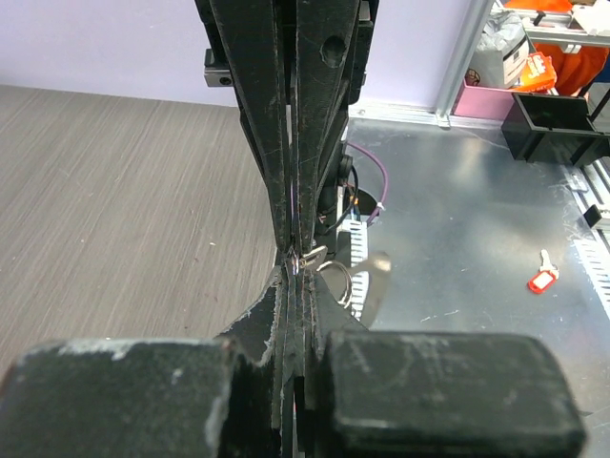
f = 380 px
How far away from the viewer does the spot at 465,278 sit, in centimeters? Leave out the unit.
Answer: 54.3
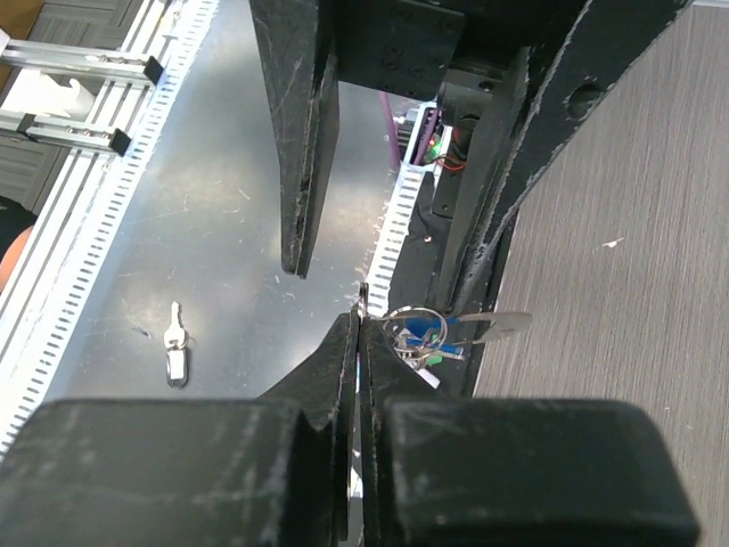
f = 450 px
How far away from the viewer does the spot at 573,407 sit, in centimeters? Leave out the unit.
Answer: 3.4
